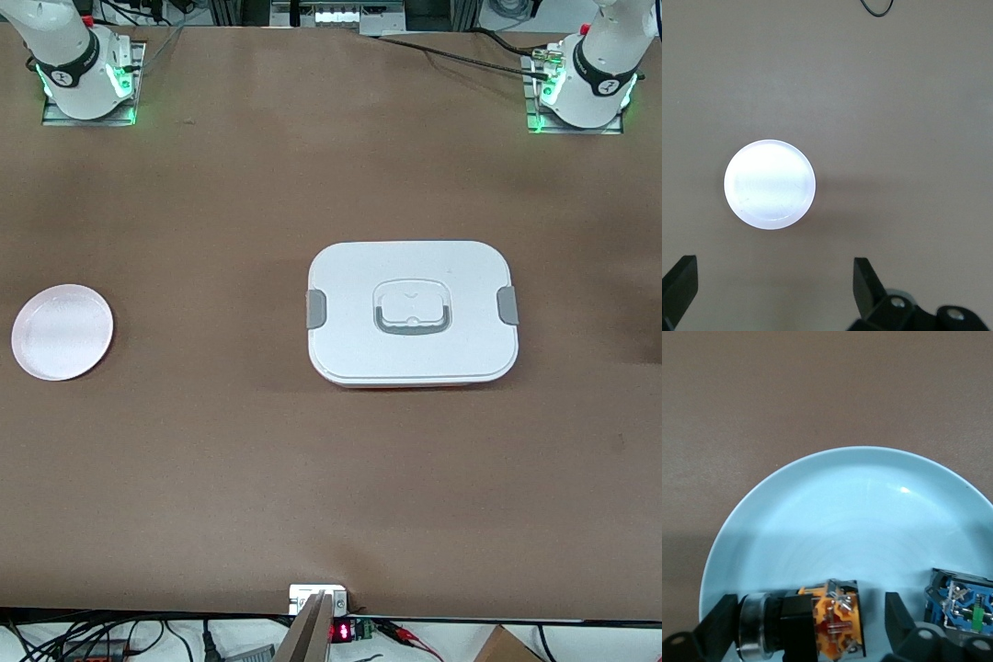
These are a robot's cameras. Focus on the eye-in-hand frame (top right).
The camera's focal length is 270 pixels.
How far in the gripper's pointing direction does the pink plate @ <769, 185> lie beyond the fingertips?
39.1 cm

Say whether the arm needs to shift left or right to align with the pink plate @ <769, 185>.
left

